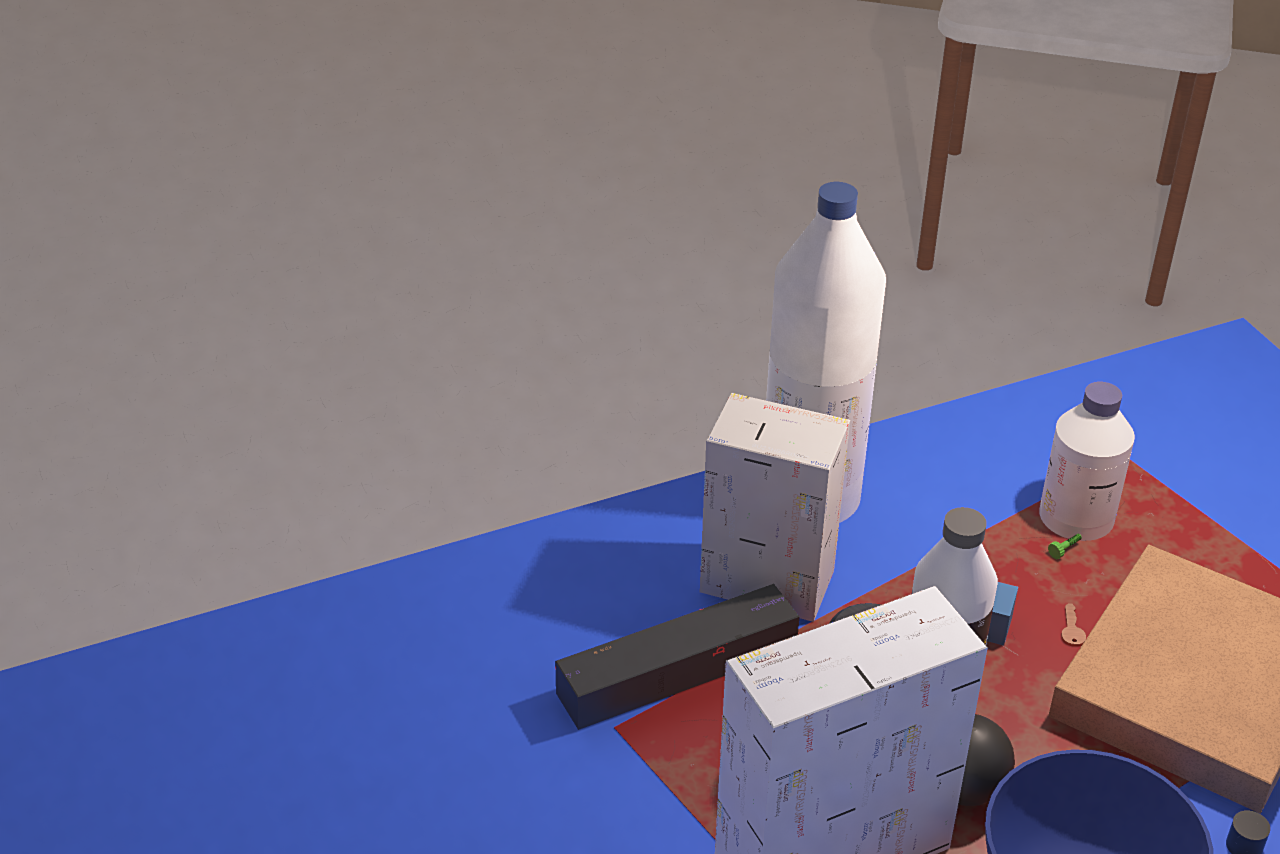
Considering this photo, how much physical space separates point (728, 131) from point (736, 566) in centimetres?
208.6

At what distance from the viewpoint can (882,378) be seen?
290.8 centimetres

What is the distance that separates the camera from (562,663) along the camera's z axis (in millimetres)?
1416

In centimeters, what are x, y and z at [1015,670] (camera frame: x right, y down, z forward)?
(29.6, 19.2, 146.8)

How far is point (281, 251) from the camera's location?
3.157 m

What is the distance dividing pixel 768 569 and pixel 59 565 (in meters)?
1.415

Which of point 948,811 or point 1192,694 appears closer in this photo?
point 948,811

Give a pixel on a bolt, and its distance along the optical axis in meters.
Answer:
(1059, 548), 1.556 meters

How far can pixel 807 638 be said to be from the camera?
1.203 meters

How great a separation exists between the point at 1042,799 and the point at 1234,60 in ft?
8.927

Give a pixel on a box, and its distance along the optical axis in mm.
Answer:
(670,655), 1424 mm

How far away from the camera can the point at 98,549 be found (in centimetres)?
259.6

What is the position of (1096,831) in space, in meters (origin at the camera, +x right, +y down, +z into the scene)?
(0.327, 0.290, 1.333)

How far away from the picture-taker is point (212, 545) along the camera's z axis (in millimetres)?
2605

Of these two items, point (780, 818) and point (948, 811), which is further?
point (948, 811)

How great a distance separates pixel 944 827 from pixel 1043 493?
0.383 meters

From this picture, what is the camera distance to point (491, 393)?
287.0 centimetres

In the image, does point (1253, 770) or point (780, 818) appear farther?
point (1253, 770)

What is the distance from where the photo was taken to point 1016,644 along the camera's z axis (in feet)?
4.886
